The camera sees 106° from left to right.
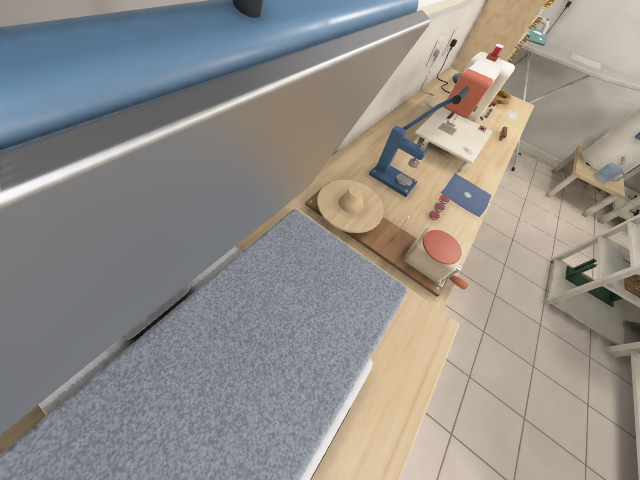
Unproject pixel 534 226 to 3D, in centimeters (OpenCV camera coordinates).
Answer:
(184.4, -11.6, 209.4)

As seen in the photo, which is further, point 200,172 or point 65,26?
point 200,172

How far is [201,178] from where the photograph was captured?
0.117 m

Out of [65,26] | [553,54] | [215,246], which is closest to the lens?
[65,26]

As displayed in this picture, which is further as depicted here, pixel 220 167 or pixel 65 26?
pixel 220 167

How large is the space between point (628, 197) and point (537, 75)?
144.4 cm

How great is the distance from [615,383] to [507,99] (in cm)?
181.6

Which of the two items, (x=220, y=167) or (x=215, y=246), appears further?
(x=215, y=246)

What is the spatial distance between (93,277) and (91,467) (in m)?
0.308

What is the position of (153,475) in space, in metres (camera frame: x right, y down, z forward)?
(-0.183, 0.259, 0.268)

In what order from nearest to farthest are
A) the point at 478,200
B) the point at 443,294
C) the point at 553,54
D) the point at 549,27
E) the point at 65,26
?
1. the point at 65,26
2. the point at 443,294
3. the point at 478,200
4. the point at 553,54
5. the point at 549,27

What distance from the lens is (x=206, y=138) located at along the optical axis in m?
0.095

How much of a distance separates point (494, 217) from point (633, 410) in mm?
1378

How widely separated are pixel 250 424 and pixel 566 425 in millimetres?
1841

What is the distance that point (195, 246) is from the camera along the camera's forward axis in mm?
199

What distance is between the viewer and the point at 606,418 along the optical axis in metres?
1.326

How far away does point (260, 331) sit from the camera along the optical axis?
0.366 m

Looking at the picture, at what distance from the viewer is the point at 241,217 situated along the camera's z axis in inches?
9.34

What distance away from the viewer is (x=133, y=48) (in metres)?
0.077

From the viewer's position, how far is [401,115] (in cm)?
125.7

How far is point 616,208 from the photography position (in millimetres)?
2181

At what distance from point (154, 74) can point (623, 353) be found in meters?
2.452

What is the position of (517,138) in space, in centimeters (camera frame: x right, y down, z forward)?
(106.4, -54.7, 131.2)
